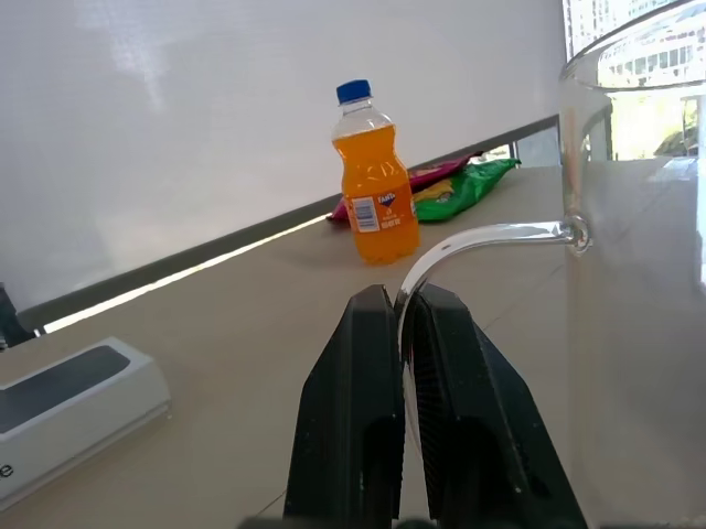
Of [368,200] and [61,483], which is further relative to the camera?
[368,200]

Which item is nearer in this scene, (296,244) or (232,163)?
(296,244)

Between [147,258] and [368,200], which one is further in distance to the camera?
[147,258]

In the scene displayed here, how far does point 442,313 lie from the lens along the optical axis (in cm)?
7.8

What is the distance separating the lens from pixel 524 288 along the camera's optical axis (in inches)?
11.65

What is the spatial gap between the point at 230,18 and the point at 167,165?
248 millimetres

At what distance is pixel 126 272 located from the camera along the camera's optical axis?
0.620 meters

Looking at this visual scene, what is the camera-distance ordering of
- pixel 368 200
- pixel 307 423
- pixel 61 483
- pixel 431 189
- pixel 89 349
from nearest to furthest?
pixel 307 423, pixel 61 483, pixel 89 349, pixel 368 200, pixel 431 189

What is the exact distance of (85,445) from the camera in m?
0.224

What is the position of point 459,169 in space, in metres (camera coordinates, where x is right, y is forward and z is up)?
(0.138, 0.565, 0.125)

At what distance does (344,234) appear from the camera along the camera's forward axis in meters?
0.557

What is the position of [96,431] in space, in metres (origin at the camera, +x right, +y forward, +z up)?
(-0.137, 0.229, -0.089)

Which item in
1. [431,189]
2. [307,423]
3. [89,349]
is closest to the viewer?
[307,423]

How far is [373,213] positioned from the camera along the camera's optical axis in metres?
0.399

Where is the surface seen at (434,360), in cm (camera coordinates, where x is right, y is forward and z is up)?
(1.3, 7.0, -1.6)

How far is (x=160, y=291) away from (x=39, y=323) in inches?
7.72

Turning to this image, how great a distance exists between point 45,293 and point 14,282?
0.036 m

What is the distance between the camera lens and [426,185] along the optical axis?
0.556 m

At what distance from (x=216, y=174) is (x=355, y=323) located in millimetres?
663

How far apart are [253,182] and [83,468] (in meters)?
0.554

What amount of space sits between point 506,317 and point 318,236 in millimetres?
347

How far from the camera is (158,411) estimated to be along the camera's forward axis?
256mm

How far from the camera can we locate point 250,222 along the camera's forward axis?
2.402 ft
